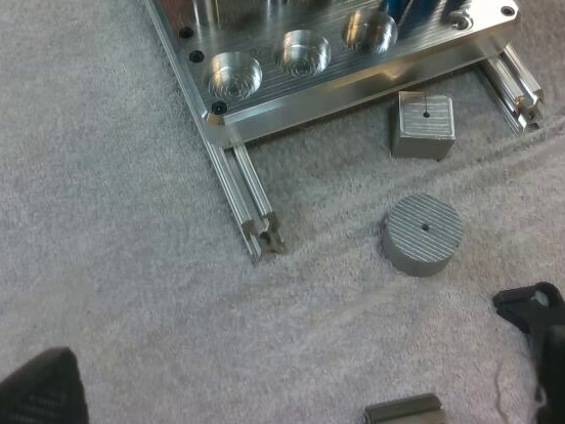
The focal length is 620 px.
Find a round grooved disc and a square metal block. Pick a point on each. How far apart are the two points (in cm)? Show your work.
Round grooved disc: at (423, 231), depth ≈ 40.8 cm
Square metal block: at (423, 117), depth ≈ 44.6 cm
Difference in the image plane ≈ 8.0 cm
Depth difference = 44.6 - 40.8 = 3.8 cm
Distance = sqrt(difference in the image plane^2 + depth difference^2) = sqrt(8.0^2 + 3.8^2) = 8.9 cm
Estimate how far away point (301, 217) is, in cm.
44.1
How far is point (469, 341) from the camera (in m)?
0.404
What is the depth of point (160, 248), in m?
0.428
